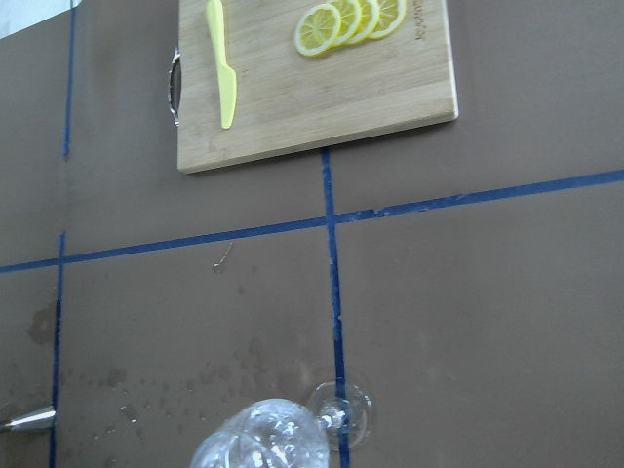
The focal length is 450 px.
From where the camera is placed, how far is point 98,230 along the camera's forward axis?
61.2 cm

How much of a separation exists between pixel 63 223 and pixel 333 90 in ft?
1.408

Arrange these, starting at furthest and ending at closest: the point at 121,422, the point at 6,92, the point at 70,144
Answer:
the point at 6,92 > the point at 70,144 > the point at 121,422

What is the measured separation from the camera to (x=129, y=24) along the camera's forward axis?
2.136 ft

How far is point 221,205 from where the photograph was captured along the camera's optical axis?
0.542 meters

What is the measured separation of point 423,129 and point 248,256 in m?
0.237

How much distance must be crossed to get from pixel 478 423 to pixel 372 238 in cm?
19.6

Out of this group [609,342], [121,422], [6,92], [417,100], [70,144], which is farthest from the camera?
[6,92]

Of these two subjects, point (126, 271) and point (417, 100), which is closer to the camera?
point (417, 100)

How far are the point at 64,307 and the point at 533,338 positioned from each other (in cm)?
57.5

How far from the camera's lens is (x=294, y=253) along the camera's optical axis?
49.5 centimetres

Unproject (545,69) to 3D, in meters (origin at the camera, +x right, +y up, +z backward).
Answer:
(0.220, 0.154, -0.426)

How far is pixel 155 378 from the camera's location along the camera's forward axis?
539mm

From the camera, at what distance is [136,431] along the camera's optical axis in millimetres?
537

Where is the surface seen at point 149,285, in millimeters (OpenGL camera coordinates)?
(-205, -66, -564)

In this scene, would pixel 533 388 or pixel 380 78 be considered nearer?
pixel 533 388

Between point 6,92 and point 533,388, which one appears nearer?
point 533,388

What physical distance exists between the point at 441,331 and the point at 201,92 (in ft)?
1.295

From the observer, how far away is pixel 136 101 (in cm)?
62.2

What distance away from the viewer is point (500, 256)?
1.365 feet

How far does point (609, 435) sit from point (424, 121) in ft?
1.040

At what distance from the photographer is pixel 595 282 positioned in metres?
0.385

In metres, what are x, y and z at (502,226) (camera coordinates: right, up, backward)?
(0.176, 0.005, -0.419)
